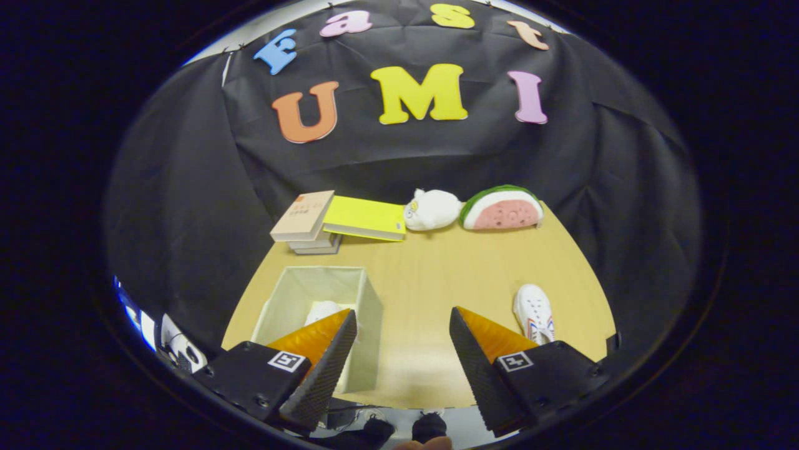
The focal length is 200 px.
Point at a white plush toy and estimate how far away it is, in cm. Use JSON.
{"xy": [432, 209], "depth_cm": 60.7}
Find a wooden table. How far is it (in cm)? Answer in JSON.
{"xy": [431, 275], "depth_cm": 51.3}
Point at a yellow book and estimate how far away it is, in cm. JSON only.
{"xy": [365, 217], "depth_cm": 61.5}
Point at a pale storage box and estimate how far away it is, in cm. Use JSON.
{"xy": [365, 294], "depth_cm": 33.0}
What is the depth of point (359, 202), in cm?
67.0
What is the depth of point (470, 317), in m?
0.122
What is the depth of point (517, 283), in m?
0.442
